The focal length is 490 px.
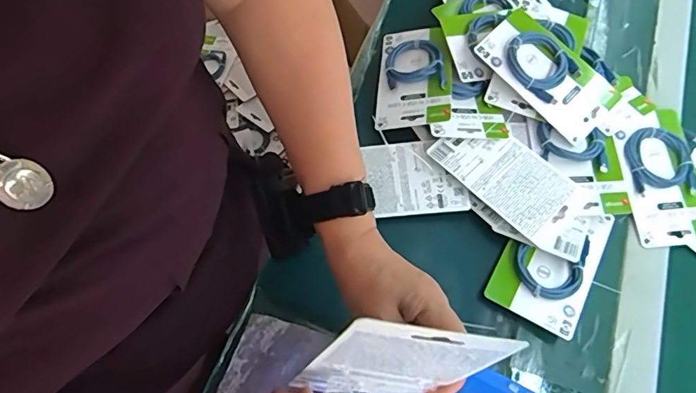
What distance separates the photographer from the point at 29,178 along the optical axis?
18.8 cm

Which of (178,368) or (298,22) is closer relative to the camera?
(298,22)

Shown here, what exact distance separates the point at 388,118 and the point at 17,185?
0.50 metres

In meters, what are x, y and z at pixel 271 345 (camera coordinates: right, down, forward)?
(-0.083, 0.161, 0.543)

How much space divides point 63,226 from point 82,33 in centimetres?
8.1

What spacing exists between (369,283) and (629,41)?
0.63 m

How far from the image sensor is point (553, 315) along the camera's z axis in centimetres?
54.4

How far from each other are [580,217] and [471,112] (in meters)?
0.18

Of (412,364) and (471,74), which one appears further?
(471,74)

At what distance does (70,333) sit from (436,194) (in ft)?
1.40

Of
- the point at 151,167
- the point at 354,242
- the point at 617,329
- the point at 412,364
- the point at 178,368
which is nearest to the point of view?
the point at 151,167

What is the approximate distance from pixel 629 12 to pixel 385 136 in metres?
0.50

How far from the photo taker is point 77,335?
28.5 centimetres

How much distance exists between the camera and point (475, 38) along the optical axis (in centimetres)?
65.9

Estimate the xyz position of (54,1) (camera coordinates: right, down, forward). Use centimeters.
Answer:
(-9.9, -6.6, 16.3)

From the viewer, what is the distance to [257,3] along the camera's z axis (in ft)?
1.08

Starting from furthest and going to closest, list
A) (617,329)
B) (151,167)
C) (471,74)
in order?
1. (471,74)
2. (617,329)
3. (151,167)

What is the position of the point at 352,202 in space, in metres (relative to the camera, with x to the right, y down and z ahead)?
(0.003, 0.004, 0.355)

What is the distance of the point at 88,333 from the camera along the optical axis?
288 millimetres

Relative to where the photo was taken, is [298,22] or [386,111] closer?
[298,22]

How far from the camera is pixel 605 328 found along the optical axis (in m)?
0.56

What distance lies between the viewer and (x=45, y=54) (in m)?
0.17

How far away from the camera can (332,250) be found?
368 millimetres
